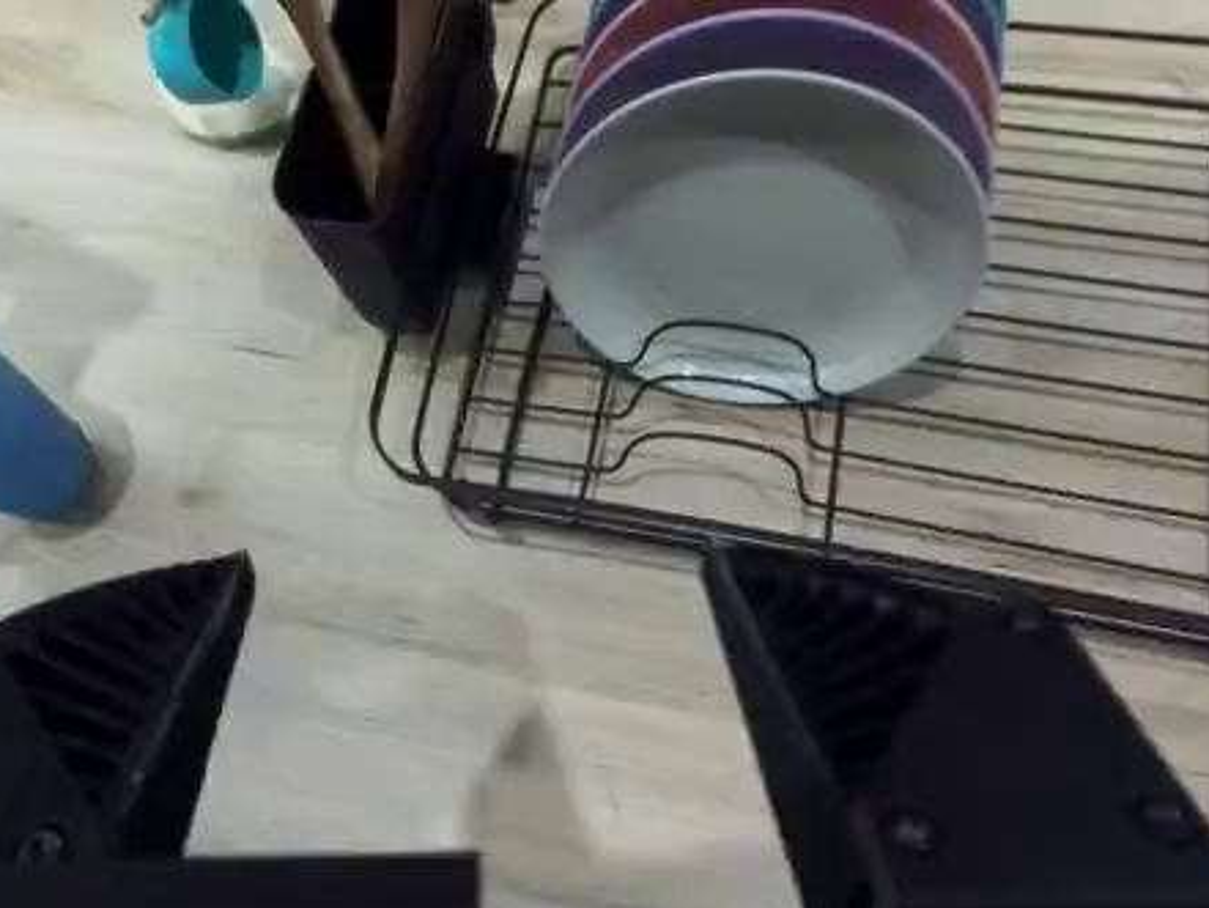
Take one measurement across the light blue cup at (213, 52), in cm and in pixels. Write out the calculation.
Actual span ≈ 6.1 cm
Edges: (149, 52), (261, 52)
Apparent span = 261 - 149 = 112 px
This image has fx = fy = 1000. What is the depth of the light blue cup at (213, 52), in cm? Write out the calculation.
Distance from the camera = focal length * actual span / apparent span = 1000 * 6.1 / 112 = 54.5 cm
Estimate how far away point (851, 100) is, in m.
0.348
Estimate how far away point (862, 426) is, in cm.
47.1
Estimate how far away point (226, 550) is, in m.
0.492
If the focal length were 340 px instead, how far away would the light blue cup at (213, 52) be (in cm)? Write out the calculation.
Distance from the camera = focal length * actual span / apparent span = 340 * 6.1 / 112 = 18.5 cm
